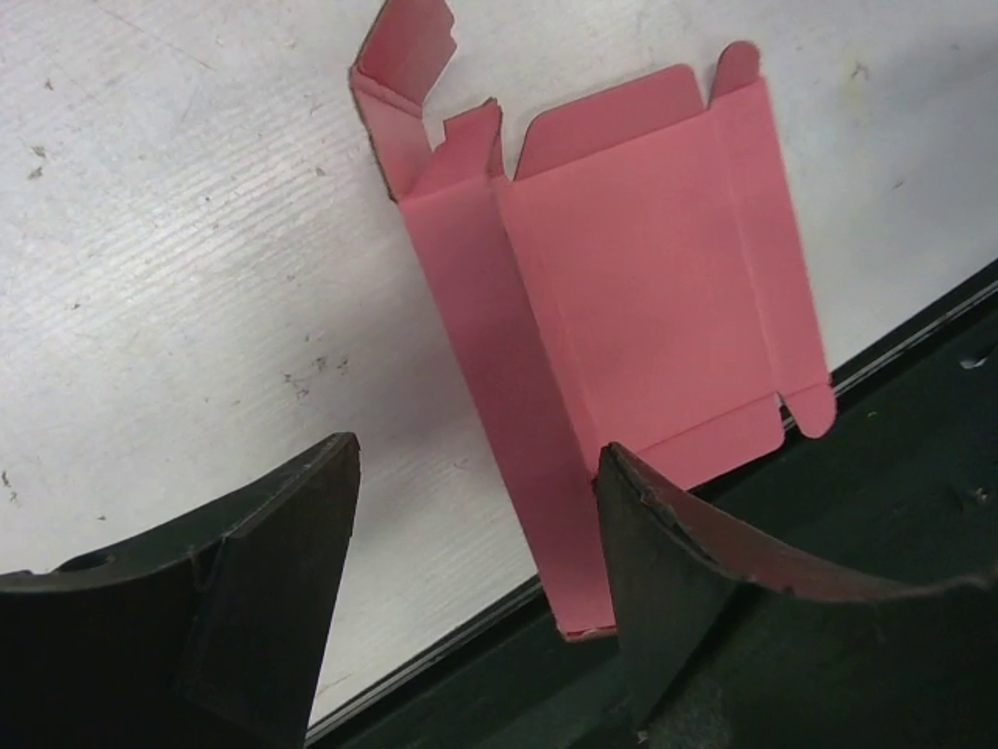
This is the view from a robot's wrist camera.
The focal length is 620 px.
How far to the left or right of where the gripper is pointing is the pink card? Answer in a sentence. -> Relative to the jaws, the side-to-side position of the pink card is 5.1 centimeters right.
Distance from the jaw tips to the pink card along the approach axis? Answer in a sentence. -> Along the tool axis, the pink card sits beyond the tool tip by 9.4 centimeters.
